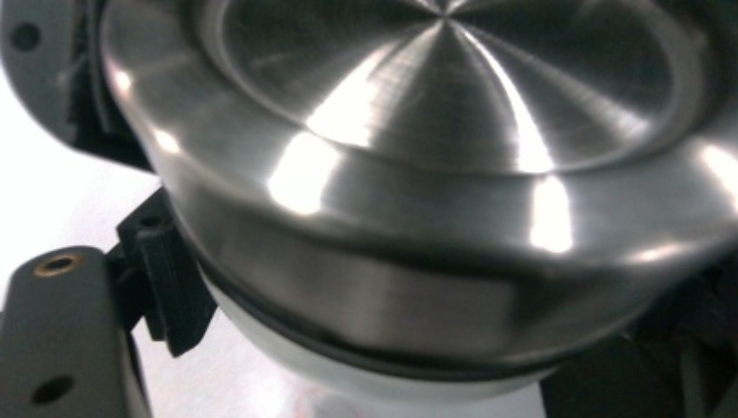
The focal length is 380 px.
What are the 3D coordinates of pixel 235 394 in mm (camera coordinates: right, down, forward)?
(-57, 79, 161)

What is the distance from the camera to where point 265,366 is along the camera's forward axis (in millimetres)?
169

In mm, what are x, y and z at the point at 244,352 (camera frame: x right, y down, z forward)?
(-57, 65, 171)

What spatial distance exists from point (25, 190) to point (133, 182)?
0.177ft

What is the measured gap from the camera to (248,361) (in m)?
0.169

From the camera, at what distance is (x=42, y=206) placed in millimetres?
202

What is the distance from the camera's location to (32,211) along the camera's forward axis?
0.200 m

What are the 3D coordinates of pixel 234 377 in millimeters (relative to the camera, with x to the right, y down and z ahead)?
(-59, 73, 165)

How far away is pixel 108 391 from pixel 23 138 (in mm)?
256

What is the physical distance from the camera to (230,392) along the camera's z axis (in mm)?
161

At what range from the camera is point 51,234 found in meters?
0.195

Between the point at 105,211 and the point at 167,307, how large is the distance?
0.161 metres

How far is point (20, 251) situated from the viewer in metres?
0.187

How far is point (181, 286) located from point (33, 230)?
173 mm

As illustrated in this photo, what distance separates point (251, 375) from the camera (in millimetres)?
166

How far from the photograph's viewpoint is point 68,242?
0.636 ft
